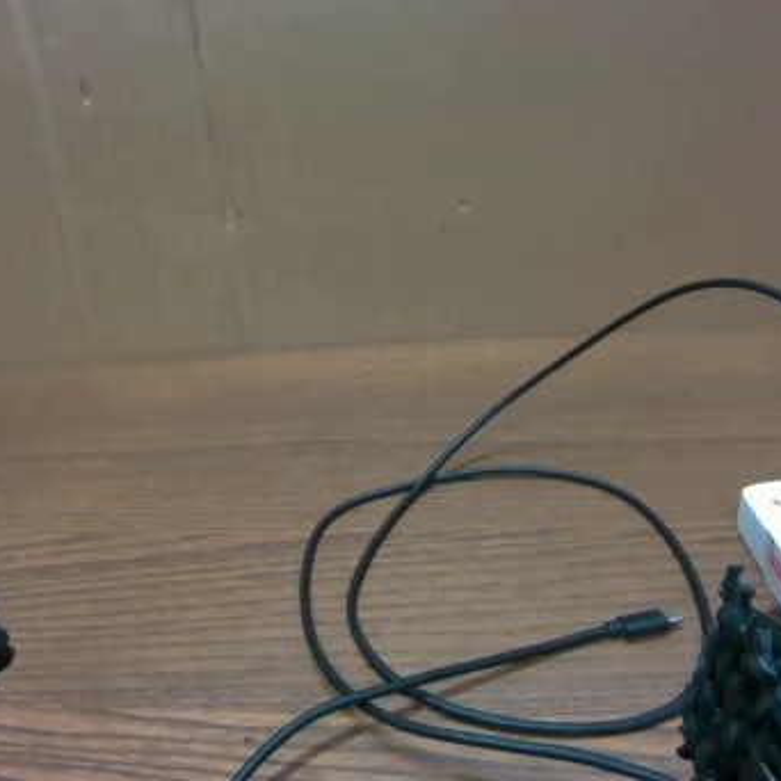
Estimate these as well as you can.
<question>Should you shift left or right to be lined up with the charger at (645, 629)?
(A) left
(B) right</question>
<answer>(B) right</answer>
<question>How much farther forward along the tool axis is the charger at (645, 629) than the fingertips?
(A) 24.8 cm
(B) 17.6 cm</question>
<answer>(B) 17.6 cm</answer>
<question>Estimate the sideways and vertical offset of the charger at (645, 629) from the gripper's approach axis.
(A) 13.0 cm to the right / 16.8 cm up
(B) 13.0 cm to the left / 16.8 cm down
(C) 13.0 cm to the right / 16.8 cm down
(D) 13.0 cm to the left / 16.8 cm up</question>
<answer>(C) 13.0 cm to the right / 16.8 cm down</answer>
